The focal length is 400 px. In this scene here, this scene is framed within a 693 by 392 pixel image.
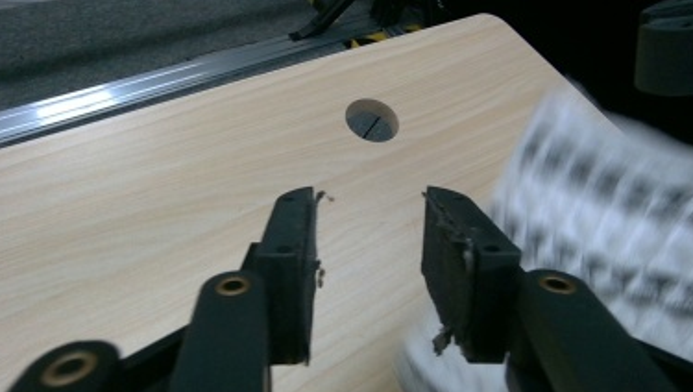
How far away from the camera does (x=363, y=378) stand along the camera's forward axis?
9.81 inches

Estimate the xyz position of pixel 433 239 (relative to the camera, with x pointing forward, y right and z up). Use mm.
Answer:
(96, 21, -10)

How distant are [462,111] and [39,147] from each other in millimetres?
350

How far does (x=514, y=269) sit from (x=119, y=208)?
0.874 ft

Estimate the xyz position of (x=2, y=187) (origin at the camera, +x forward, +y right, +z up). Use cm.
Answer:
(25.5, -22.4, 0.5)

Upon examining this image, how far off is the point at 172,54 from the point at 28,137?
435 millimetres

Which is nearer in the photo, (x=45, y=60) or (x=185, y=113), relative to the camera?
(x=185, y=113)

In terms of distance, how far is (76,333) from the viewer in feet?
0.738

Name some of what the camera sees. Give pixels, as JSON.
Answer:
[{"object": "cloth", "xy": [623, 209]}]

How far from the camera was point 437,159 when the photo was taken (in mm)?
350

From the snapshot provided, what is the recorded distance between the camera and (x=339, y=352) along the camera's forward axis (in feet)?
0.831

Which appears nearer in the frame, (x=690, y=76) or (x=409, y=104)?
(x=690, y=76)

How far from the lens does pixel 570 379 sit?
0.167 feet

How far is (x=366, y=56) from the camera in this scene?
39.8 centimetres

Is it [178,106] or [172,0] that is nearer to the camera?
[178,106]

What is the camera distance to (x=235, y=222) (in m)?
0.280

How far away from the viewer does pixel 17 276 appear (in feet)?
0.762

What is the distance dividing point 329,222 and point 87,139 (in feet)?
0.609
